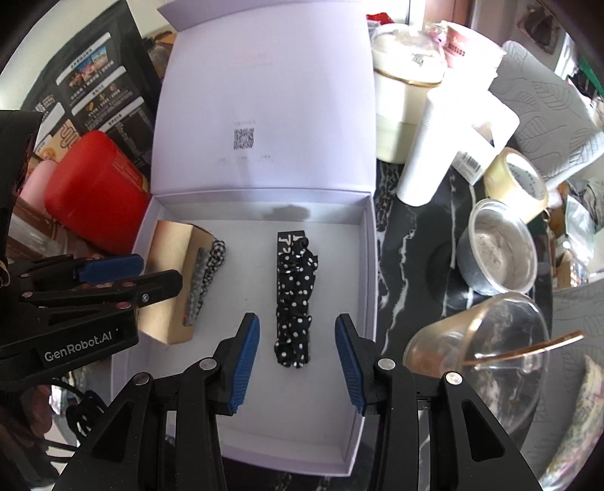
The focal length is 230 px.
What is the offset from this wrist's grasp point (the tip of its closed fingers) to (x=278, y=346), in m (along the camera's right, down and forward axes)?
(-0.016, 0.035, 0.049)

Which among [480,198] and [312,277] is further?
[480,198]

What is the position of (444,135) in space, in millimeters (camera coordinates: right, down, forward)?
(119, -99, 142)

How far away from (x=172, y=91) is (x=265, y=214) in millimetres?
179

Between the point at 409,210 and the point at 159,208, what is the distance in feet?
0.906

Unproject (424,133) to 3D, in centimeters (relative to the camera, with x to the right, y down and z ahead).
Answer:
(10.6, -10.4, 15.2)

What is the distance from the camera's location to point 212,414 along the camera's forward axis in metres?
0.059

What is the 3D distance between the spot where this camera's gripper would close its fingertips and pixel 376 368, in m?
0.062

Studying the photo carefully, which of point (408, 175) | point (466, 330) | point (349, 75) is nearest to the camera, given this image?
point (466, 330)

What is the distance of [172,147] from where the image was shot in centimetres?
19.2

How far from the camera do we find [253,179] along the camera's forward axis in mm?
188

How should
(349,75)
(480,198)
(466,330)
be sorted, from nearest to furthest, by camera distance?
(466,330) < (349,75) < (480,198)

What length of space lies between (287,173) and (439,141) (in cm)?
13.4

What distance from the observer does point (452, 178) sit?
0.242m

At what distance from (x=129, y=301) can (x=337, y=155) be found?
0.575 ft

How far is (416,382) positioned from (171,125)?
277 mm

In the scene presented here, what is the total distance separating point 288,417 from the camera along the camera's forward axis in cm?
17.4

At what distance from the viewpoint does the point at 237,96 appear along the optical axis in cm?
17.0

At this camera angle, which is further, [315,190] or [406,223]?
[406,223]

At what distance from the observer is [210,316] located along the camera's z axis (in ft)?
0.701

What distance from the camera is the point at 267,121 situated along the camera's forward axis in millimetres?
173

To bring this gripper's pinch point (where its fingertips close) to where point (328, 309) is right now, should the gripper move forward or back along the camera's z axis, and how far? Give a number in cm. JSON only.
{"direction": "forward", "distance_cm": 7.5}

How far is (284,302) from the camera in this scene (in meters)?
0.178

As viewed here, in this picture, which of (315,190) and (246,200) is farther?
(246,200)

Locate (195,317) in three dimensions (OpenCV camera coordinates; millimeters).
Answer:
(-97, 57, 202)

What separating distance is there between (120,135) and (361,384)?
0.321 meters

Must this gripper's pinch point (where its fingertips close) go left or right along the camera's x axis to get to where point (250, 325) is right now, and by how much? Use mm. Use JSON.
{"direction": "left", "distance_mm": 23}
